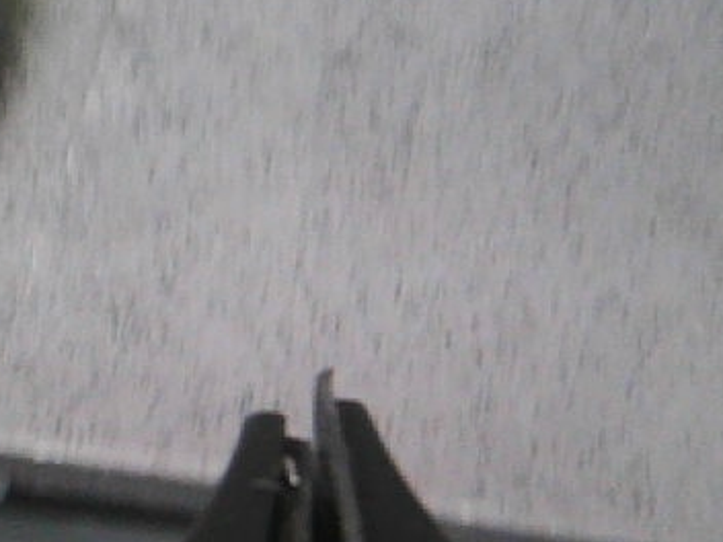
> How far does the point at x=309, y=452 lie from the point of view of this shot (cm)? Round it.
10 centimetres or so.
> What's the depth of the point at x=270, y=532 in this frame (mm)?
87 millimetres.
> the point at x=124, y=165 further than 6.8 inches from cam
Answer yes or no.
Yes.
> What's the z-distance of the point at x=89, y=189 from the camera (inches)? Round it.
About 12 inches from the camera.
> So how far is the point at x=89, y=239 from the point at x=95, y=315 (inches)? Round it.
About 1 inch apart.
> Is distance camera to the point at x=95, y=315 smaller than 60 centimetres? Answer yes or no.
Yes.
